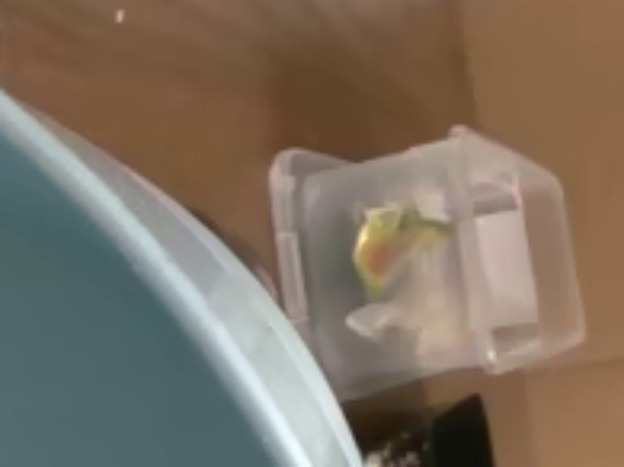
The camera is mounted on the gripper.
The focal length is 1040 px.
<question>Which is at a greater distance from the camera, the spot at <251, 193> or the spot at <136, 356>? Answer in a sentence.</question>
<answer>Of the spot at <251, 193> and the spot at <136, 356>, the one farther from the camera is the spot at <251, 193>.</answer>
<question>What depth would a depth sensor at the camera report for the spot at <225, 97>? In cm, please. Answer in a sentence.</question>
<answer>The distance between the lens and the spot at <225, 97> is 52.9 cm.</answer>
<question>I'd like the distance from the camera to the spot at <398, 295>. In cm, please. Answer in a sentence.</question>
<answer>Seen from the camera, the spot at <398, 295> lies at a depth of 62.9 cm.</answer>
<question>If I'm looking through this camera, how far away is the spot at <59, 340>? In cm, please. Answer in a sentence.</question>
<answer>The distance from the camera to the spot at <59, 340> is 11.1 cm.</answer>
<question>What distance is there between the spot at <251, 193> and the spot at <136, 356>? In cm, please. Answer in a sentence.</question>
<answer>The real-world distance between the spot at <251, 193> and the spot at <136, 356> is approximately 42.9 cm.</answer>
